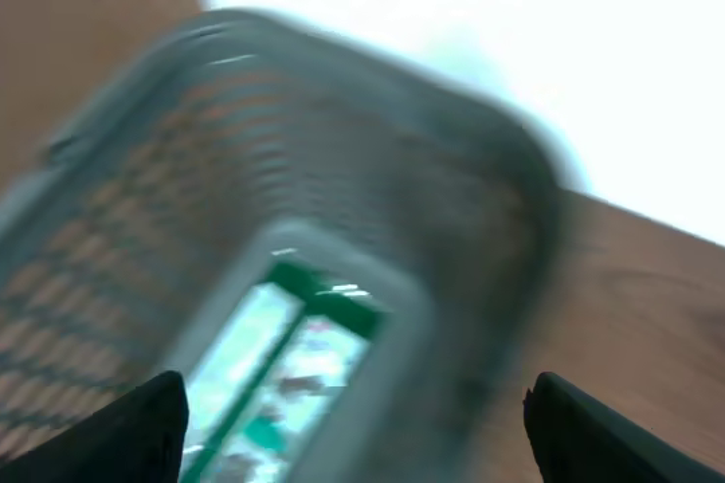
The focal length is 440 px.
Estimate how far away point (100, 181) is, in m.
0.30
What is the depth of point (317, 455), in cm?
41.1
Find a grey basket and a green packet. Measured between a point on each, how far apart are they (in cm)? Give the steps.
Grey basket: at (259, 128), depth: about 38.9 cm
Green packet: at (271, 377), depth: about 43.7 cm
Difference across the image: about 23.8 cm
Depth difference = 43.7 - 38.9 = 4.8 cm
Distance = sqrt(difference across the image^2 + depth difference^2) = sqrt(23.8^2 + 4.8^2) = 24.3 cm
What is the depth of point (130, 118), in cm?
32.1
